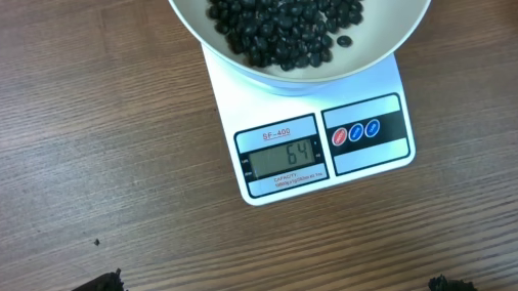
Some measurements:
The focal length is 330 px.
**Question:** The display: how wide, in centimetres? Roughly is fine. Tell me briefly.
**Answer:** Around 2 cm, I'd say.

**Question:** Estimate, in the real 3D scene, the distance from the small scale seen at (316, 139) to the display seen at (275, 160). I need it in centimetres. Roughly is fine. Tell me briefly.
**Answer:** That's roughly 4 cm.

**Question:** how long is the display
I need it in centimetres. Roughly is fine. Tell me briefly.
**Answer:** About 5 cm.

